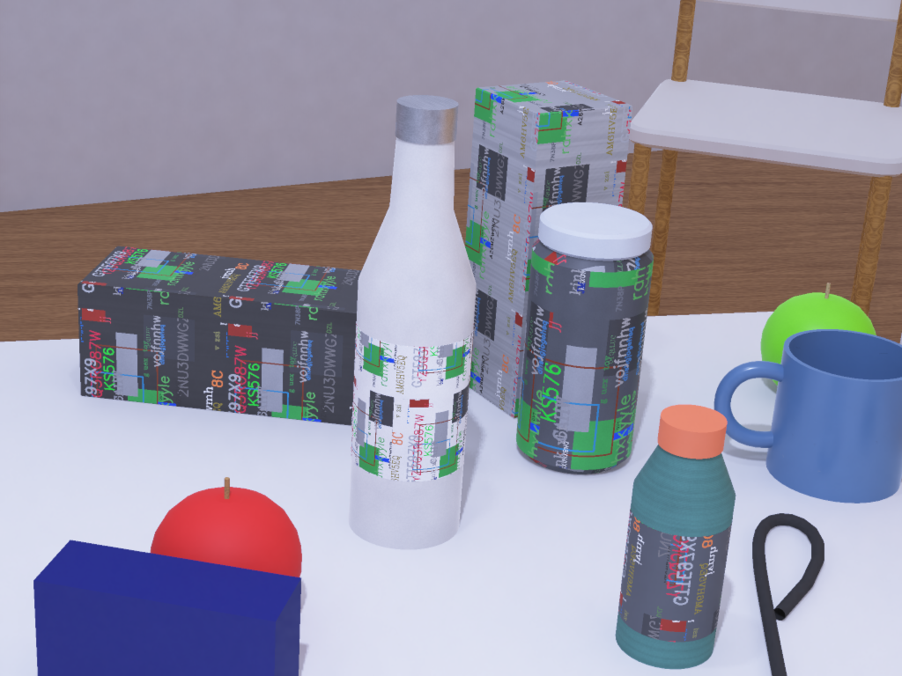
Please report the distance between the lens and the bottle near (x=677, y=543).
roughly 700mm
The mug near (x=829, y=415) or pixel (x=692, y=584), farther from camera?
the mug near (x=829, y=415)
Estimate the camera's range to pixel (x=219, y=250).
roughly 3209mm
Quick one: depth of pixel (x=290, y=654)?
roughly 671mm
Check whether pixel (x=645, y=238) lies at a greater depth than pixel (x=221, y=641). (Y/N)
Y
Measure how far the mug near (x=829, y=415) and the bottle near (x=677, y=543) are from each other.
roughly 214mm
